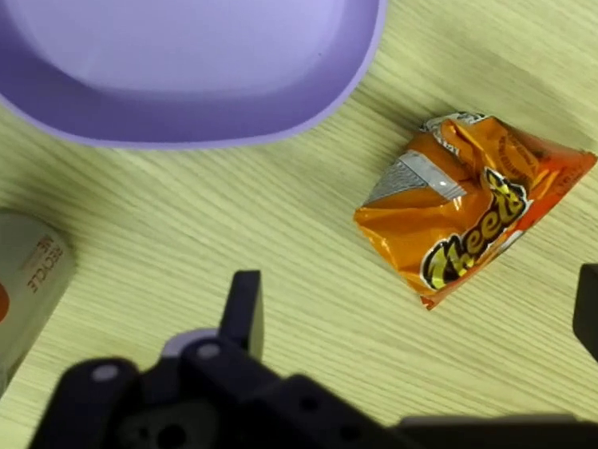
Where in the image do you see the orange snack bag, and how far from the camera (in cm)?
Answer:
(473, 207), 24.4 cm
How far does the spot at pixel (349, 387) sit from the spot at pixel (254, 379)?
Answer:
Roughly 28.3 cm.
Find a purple tray. Give the pixel, then the depth in cm.
Answer:
(178, 31), 27.2 cm
